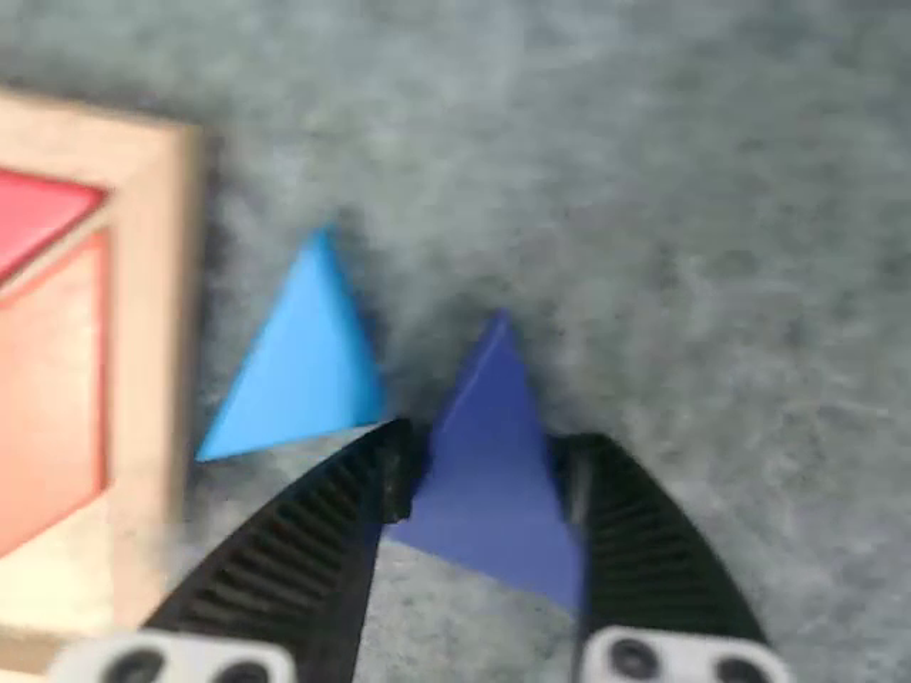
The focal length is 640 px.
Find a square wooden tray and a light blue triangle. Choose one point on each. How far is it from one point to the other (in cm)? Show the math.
Square wooden tray: pixel (161, 285), depth ≈ 9.8 cm
Light blue triangle: pixel (301, 376), depth ≈ 10.6 cm
Offset in the image plane ≈ 2.4 cm
Depth offset = 10.6 - 9.8 = 0.8 cm
Distance = sqrt(offset in the image plane^2 + depth offset^2) = sqrt(2.4^2 + 0.8^2) = 2.5 cm
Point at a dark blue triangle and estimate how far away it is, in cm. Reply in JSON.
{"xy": [491, 491], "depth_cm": 11.4}
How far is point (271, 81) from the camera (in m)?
0.095
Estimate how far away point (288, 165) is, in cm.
10.0
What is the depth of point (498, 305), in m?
0.108
